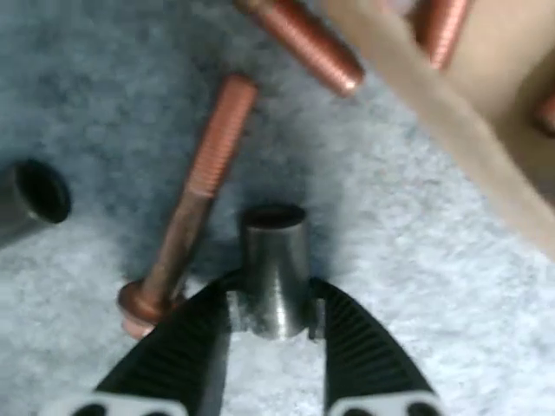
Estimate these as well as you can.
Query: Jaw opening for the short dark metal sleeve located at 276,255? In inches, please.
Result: About 0.7in
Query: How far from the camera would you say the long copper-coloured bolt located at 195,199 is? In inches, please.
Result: About 4.0in
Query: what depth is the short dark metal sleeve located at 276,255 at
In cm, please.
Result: About 9.7cm
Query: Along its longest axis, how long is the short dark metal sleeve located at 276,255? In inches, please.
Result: About 1.4in
